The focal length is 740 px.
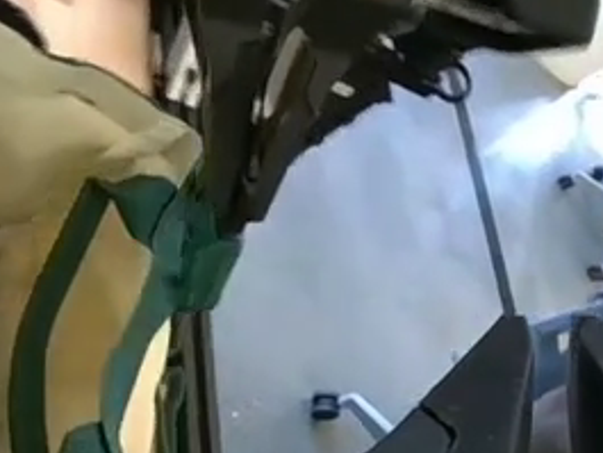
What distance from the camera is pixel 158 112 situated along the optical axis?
29.3cm

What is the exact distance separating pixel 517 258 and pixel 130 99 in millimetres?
2245

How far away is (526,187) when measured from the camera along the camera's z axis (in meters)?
2.651

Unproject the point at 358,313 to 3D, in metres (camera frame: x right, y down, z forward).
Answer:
(0.141, 0.208, 1.791)

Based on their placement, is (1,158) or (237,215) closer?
(237,215)

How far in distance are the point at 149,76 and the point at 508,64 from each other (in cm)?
276.2

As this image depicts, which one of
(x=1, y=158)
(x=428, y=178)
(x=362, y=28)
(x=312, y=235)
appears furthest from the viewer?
(x=428, y=178)

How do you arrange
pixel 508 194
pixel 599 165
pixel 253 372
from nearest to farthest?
pixel 253 372
pixel 508 194
pixel 599 165

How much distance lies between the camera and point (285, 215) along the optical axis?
5.844 feet

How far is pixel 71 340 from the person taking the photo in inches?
10.87

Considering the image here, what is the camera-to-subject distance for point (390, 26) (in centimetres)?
22.6

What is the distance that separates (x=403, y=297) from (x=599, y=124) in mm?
2015

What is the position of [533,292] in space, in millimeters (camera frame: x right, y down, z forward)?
(769, 222, 2365)

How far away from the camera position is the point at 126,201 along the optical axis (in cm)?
28.6

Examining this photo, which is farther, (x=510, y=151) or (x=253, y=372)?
(x=510, y=151)

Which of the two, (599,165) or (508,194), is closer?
(508,194)

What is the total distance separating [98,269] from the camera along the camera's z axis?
0.281m

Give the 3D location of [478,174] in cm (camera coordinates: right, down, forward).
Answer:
(60.6, -18.0, 246.6)

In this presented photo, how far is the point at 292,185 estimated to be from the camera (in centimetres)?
183.4

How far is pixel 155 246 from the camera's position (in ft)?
0.912

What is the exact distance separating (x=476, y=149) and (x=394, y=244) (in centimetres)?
71.5

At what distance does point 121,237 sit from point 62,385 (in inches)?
2.08

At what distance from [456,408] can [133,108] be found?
0.238 metres
